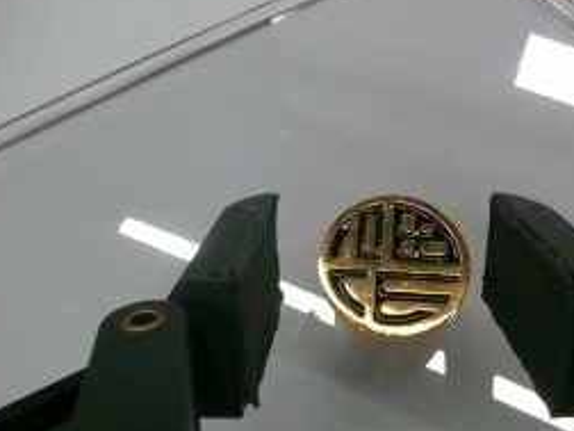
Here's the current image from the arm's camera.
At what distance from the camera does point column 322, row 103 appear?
0.18 meters

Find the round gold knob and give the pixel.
column 392, row 265

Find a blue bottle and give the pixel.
no blue bottle in view

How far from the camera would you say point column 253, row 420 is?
0.13 meters

